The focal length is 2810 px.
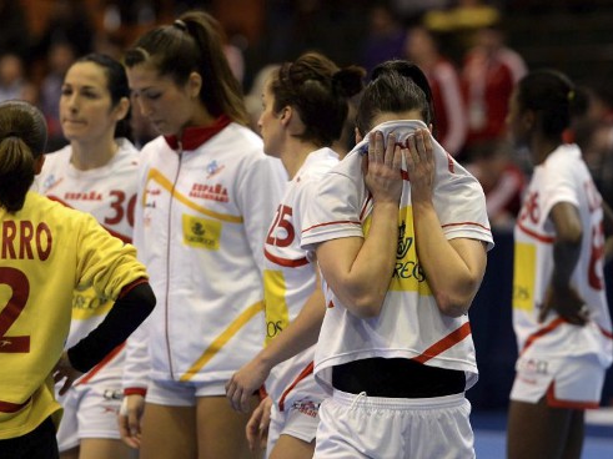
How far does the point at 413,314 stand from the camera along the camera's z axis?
24.2 ft

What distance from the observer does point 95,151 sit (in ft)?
36.9

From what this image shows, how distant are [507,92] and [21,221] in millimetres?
17551

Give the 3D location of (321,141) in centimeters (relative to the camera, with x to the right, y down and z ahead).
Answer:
(5, -29, 924)

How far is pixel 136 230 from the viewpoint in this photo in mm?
10651

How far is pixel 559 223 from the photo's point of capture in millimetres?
11291

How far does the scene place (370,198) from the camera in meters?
7.56

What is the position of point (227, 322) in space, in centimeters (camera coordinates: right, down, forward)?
(-28, 33, 997)

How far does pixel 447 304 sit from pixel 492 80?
59.6 ft

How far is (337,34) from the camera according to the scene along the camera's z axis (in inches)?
1292

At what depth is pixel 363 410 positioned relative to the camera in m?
7.31

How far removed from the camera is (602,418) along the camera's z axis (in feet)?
67.3

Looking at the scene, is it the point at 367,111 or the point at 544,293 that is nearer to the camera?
the point at 367,111

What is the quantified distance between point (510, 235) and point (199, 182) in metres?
10.0

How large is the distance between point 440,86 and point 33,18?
12.3 m

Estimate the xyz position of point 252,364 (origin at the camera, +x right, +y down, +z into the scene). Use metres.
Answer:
(-0.16, 0.41, 8.59)

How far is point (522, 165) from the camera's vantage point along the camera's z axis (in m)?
23.4

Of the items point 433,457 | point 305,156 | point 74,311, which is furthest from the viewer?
point 74,311

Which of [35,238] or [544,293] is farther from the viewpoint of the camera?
[544,293]

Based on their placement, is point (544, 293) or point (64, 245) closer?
point (64, 245)

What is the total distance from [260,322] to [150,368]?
23.2 inches

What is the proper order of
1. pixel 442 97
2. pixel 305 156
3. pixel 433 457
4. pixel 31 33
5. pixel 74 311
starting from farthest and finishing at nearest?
pixel 31 33 > pixel 442 97 > pixel 74 311 > pixel 305 156 > pixel 433 457

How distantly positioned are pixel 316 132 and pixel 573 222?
2315 mm
